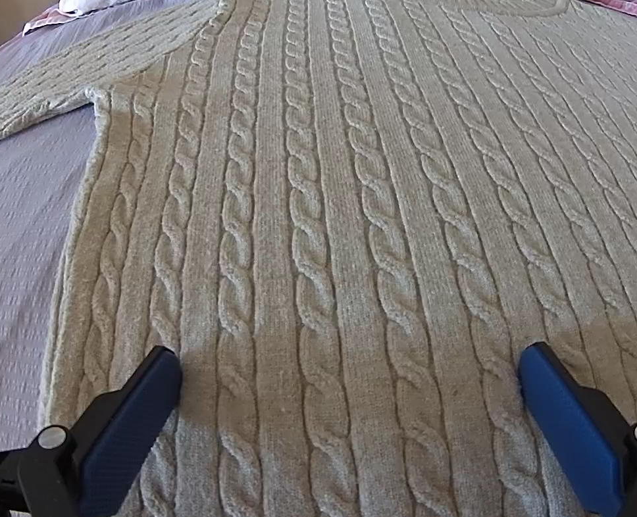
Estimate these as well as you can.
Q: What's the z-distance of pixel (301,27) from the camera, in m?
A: It's 0.257 m away.
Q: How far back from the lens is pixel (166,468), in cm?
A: The camera is 10.6 cm from pixel (166,468).
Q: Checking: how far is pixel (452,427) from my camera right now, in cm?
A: The camera is 10.7 cm from pixel (452,427).
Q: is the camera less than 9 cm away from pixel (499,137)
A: no
